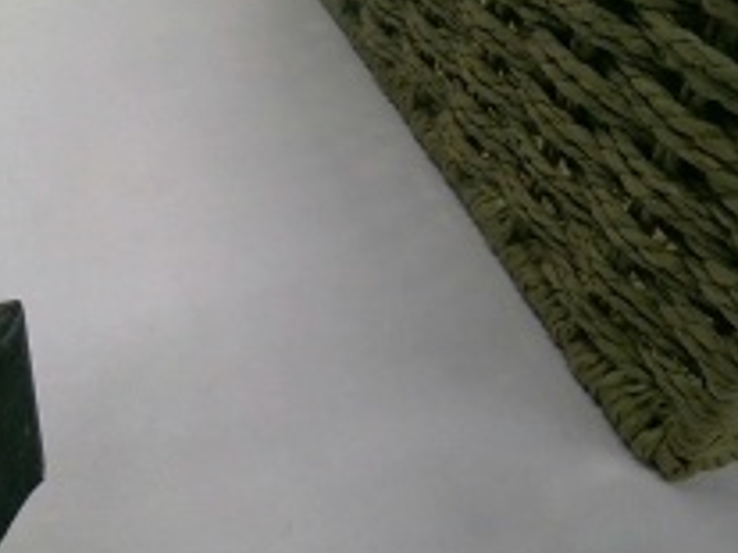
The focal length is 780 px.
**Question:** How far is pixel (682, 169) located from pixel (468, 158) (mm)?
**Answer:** About 69 millimeters apart.

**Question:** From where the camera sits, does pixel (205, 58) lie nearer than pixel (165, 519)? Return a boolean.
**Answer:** false

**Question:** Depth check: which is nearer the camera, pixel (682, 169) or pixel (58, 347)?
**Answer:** Pixel (682, 169) is nearer.

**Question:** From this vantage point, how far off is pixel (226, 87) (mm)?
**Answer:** 228 millimeters, roughly.

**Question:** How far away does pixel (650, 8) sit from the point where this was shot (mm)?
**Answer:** 125 millimeters from the camera.

